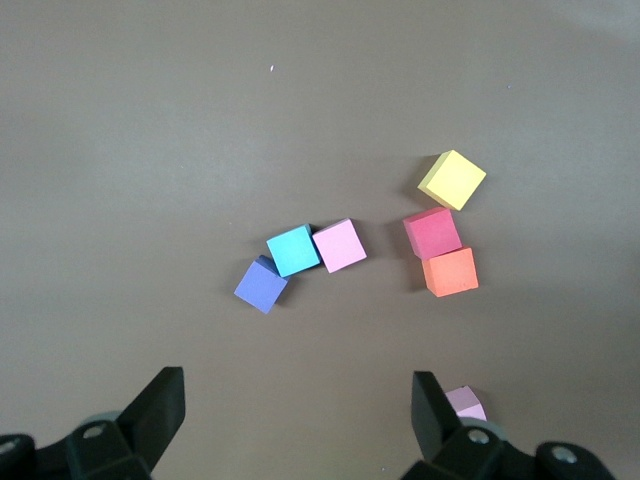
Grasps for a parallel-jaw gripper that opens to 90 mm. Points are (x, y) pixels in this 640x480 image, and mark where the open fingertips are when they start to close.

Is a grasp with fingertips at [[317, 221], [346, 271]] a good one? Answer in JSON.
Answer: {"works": true}

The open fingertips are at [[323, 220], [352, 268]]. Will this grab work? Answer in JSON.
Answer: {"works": true}

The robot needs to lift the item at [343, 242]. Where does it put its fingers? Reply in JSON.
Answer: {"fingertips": [[322, 220], [354, 268]]}

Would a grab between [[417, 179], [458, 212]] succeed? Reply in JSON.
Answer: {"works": true}

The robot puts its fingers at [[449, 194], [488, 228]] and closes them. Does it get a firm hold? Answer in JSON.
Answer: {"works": false, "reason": "finger_hits_object"}

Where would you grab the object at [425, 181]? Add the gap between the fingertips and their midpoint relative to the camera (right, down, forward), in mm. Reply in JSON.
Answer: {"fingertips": [[421, 168], [469, 203]], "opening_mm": 89, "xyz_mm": [182, -86, 575]}

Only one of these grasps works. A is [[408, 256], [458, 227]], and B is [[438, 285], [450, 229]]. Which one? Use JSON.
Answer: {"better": "A", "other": "too_narrow"}

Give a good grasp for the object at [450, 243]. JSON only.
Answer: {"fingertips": [[412, 262], [469, 240]]}

